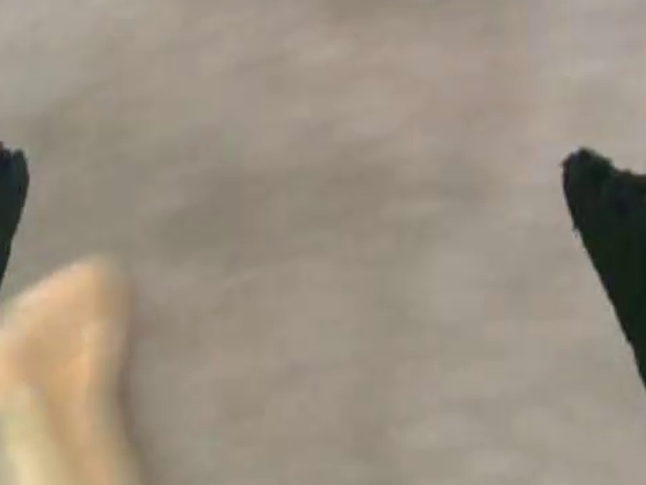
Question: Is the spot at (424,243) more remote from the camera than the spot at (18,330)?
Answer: yes

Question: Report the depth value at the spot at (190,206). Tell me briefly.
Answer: Along the camera's viewing axis, the spot at (190,206) is 0.388m out.

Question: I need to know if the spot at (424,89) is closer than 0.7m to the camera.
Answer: yes

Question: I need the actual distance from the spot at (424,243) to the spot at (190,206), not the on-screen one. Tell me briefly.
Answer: The vector from the spot at (424,243) to the spot at (190,206) has a length of 0.145m.

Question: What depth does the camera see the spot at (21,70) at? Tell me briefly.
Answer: Seen from the camera, the spot at (21,70) lies at a depth of 0.376m.

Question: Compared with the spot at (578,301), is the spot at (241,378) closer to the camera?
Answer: yes

